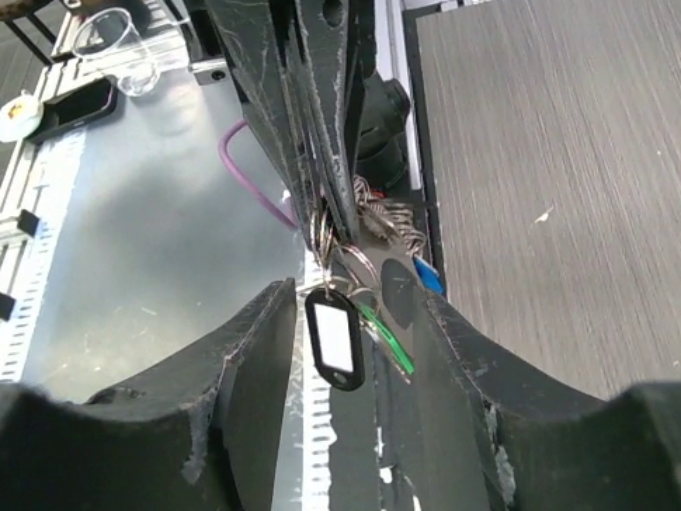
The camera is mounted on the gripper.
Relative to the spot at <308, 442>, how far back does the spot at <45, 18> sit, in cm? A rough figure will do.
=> 145
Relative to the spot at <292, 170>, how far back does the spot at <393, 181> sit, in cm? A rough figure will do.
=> 38
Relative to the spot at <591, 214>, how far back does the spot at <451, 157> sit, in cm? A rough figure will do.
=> 7
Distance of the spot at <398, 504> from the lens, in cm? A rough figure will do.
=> 44
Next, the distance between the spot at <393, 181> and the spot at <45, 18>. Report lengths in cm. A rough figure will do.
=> 191
